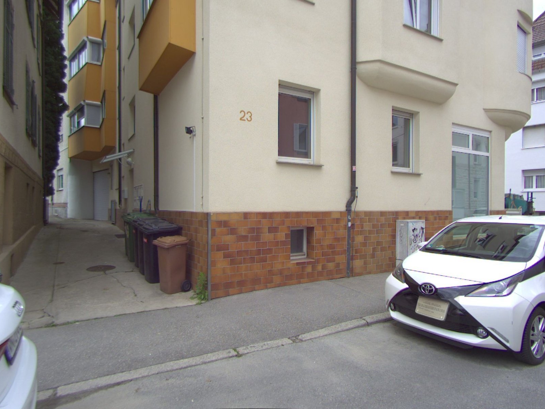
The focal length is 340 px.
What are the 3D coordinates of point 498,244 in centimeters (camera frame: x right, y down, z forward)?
(339, 58, 521)

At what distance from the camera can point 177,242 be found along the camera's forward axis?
571 centimetres

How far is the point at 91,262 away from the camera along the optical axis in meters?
7.27

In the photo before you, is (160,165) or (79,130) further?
(79,130)

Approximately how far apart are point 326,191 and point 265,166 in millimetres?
1479

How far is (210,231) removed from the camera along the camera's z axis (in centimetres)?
538

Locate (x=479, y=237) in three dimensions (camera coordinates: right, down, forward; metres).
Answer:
(3.43, 0.53, 5.76)

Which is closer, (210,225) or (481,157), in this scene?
(210,225)

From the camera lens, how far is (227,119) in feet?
18.2

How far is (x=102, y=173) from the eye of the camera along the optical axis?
18.4 meters

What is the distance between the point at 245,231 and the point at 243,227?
3.3 inches

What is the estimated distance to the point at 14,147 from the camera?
23.4ft

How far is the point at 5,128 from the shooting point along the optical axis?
615 cm

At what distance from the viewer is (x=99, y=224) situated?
46.9ft

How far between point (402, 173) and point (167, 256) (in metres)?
5.63

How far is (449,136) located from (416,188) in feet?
8.59

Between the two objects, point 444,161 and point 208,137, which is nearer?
point 208,137

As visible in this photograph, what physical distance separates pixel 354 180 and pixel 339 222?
3.13ft

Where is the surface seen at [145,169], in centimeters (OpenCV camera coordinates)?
(-358, -95, 926)

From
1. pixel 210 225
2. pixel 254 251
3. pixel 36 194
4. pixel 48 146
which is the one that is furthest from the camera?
pixel 48 146

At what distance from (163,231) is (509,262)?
5185 mm

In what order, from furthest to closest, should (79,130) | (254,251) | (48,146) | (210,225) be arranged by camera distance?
(79,130)
(48,146)
(254,251)
(210,225)

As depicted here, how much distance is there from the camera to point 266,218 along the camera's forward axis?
5.94 metres
